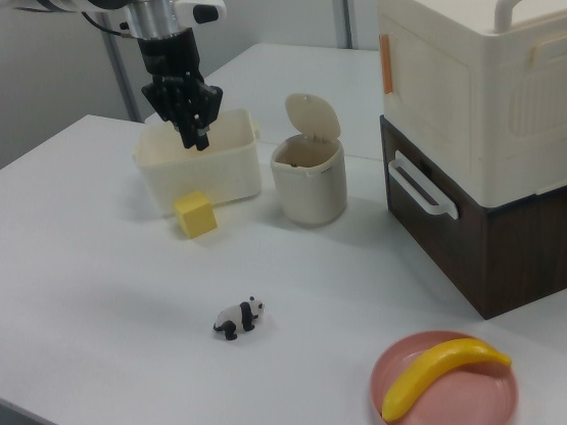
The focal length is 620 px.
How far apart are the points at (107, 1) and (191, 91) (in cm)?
18.3
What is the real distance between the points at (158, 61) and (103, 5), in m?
0.127
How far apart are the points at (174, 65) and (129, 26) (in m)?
0.075
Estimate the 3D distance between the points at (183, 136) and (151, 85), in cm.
8.6
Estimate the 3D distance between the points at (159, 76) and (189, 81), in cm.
4.0
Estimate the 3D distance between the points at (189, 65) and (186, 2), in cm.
8.5
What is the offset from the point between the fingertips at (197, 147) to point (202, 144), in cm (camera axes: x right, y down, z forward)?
1.2, -0.3, -2.0
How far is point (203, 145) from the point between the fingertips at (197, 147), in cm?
2.4
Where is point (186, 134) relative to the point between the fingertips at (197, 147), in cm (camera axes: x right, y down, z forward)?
-1.5, -1.9, -0.8
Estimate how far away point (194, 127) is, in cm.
89.1
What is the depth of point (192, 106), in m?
0.889
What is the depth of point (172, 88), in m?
0.874
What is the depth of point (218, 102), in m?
0.870
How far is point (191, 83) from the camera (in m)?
0.849
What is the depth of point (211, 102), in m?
0.853
